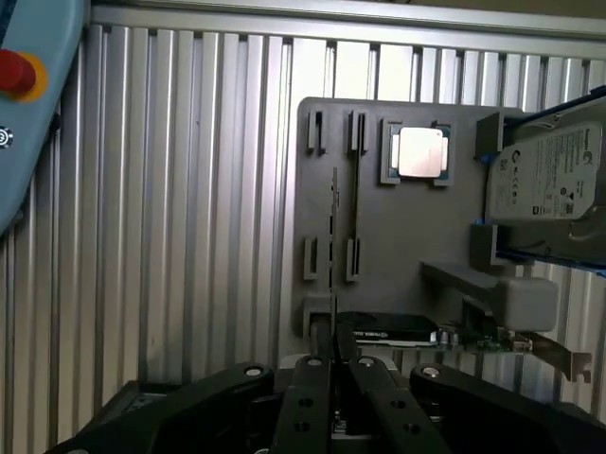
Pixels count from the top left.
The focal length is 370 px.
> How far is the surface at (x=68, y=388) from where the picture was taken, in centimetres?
Around 34.0 centimetres.
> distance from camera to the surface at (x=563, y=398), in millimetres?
Around 362 millimetres.
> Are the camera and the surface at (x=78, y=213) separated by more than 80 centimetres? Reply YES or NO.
NO.
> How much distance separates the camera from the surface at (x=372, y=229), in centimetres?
Around 33.8 centimetres.
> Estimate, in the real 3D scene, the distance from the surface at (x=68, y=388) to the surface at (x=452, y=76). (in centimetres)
Around 45.7 centimetres.
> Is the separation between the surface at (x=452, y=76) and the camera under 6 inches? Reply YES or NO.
NO.
